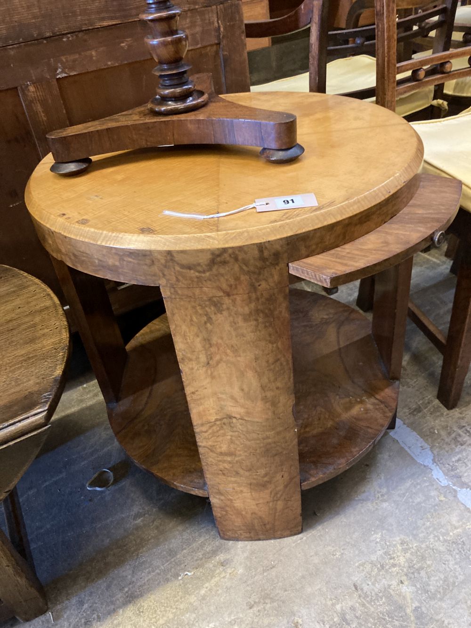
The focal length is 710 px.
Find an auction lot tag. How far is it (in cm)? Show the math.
Position in the image: (286, 202)
Edge pixels: (255, 205), (316, 199)
Apparent span = sqrt((316 - 255)**2 + (205 - 199)**2) = 61 px
True span ~ 7.6 cm
Depth = focal length * true span / apparent span = 710 * 7.6 / 61 = 88.5 cm
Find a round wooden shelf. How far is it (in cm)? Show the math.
Position in the image: (319, 407)
Edge pixels: (110, 420), (397, 382)
Apparent span = sqrt((397 - 110)**2 + (420 - 382)**2) = 290 px
True span ~ 53.8 cm
Depth = focal length * true span / apparent span = 710 * 53.8 / 290 = 131.7 cm
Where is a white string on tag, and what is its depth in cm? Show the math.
Position in the image: (211, 215)
Edge pixels: (165, 215), (266, 203)
Apparent span = sqrt((266 - 165)**2 + (215 - 203)**2) = 102 px
True span ~ 12.7 cm
Depth = focal length * true span / apparent span = 710 * 12.7 / 102 = 88.4 cm
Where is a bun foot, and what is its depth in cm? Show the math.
Position in the image: (282, 154)
Edge pixels: (261, 156), (303, 152)
Apparent span = sqrt((303 - 261)**2 + (156 - 152)**2) = 42 px
True span ~ 6.0 cm
Depth = focal length * true span / apparent span = 710 * 6.0 / 42 = 101.4 cm
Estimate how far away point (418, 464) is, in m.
1.317
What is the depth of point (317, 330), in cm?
146.5
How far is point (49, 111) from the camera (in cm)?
125.2
